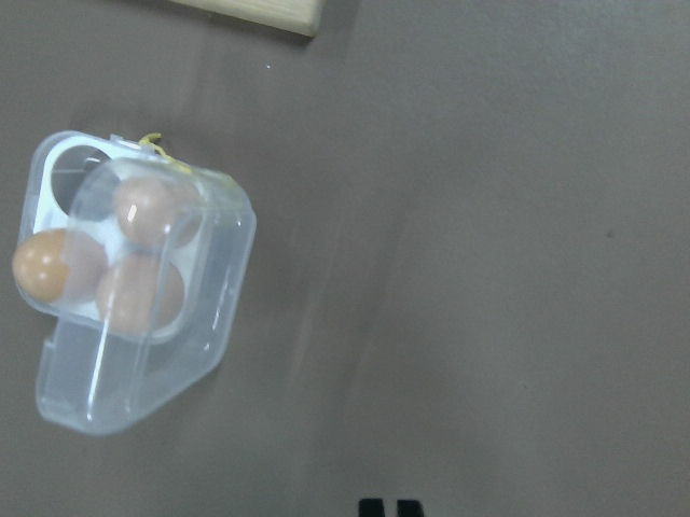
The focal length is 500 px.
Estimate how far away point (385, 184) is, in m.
0.282
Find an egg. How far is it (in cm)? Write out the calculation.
Pixel: (44, 259)
Endpoints: (58, 230), (60, 297)
Size in the image = sqrt((60 - 58)**2 + (297 - 230)**2) = 67 px
Real size ~ 3.7 cm
Distance from the camera = focal length * real size / size in the image = 500 * 3.7 / 67 = 27.6 cm
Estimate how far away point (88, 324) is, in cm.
16.3
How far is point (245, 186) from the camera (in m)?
0.293
